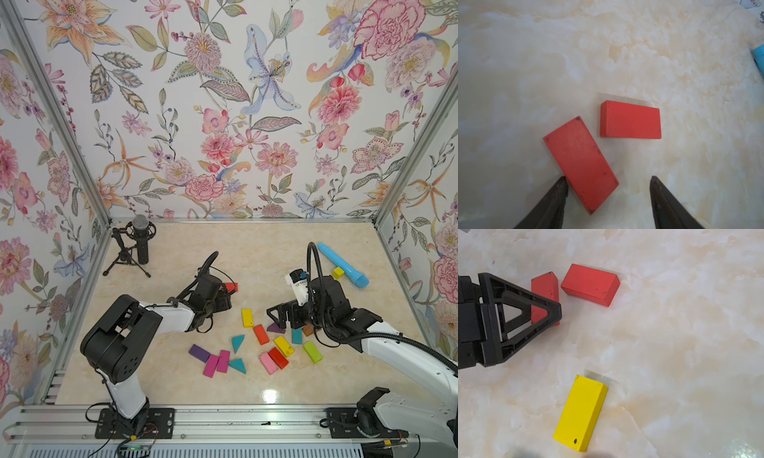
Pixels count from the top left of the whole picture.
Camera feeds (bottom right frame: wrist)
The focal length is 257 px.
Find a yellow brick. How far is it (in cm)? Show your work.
Position in the image: (581, 411)
Edge pixels: (564, 408), (597, 420)
Apparent size = √((597 - 564)² + (420 - 408)²) = 35 px
Physical size ≈ 3.2 cm
Depth = focal length · physical size / apparent size = 257 · 3.2 / 35 = 23.5 cm
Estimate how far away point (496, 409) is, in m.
0.289
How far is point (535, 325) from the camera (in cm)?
24.1
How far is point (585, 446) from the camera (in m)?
0.229
